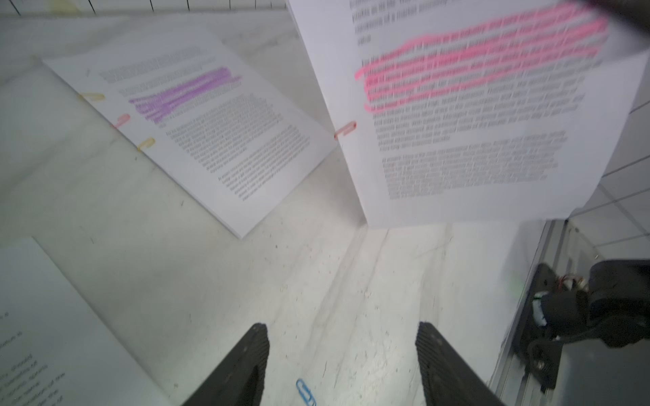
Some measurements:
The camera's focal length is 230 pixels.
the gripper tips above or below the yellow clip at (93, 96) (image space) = below
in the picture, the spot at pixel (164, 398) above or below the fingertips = below
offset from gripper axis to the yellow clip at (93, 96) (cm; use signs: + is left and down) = [28.7, -7.3]
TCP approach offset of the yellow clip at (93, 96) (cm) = 23.1
